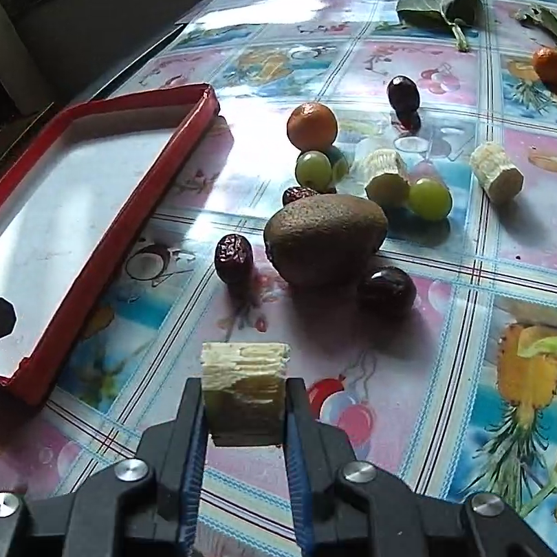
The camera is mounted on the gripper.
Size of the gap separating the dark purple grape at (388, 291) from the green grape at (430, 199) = 1.9 in
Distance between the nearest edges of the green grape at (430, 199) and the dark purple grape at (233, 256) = 3.6 in
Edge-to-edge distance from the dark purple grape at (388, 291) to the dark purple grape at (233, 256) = 2.4 in
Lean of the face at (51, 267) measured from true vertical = 88°
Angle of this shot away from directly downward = 40°
